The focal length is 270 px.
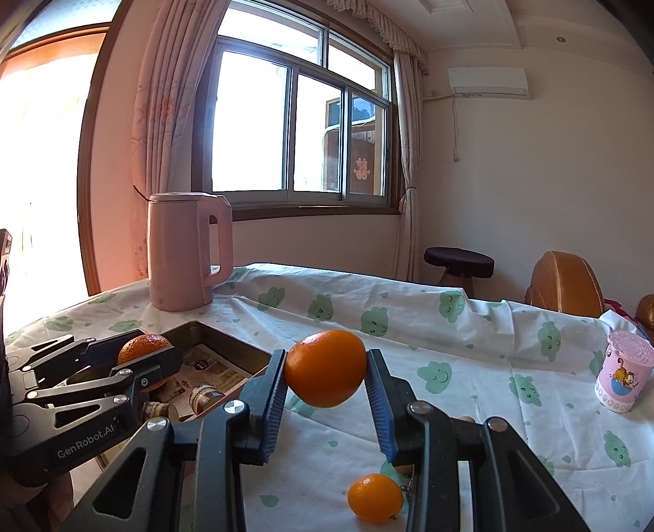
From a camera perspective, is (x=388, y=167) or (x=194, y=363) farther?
(x=388, y=167)

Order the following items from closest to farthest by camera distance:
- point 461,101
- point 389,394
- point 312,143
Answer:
1. point 389,394
2. point 312,143
3. point 461,101

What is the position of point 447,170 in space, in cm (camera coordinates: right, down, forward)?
(114.6, -92.5, 222.7)

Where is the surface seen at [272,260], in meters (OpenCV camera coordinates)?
(-0.305, -0.035, 1.476)

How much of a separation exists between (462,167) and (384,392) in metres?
2.588

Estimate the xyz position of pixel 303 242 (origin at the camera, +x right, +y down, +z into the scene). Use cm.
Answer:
(-14.5, -14.6, 160.9)

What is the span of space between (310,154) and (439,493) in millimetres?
1827

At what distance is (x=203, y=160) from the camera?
3.535 ft

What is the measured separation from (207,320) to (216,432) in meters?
0.390

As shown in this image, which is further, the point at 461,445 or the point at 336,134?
the point at 336,134

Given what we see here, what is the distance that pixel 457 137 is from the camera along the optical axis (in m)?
2.086

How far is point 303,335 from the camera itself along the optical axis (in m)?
0.371

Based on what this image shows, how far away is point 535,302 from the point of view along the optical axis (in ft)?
4.280

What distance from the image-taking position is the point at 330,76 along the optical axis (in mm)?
1540

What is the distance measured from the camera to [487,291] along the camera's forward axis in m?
2.124

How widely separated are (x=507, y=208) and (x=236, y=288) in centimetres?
233.1

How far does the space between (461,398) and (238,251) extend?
1.250 m

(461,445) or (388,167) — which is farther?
(388,167)

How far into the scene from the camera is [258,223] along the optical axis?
1366 millimetres

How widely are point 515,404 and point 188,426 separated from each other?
315 mm

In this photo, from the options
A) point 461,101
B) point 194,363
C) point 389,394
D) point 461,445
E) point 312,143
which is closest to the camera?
point 461,445

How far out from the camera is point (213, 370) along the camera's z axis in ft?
0.916

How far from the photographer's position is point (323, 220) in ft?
5.597
